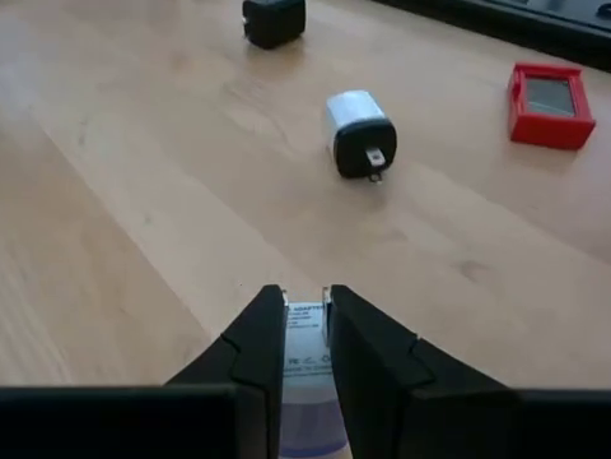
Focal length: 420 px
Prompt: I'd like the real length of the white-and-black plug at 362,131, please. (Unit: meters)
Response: 0.045 m

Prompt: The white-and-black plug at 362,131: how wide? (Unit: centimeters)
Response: 2.9 cm

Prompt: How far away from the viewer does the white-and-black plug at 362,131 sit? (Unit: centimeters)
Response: 19.1 cm

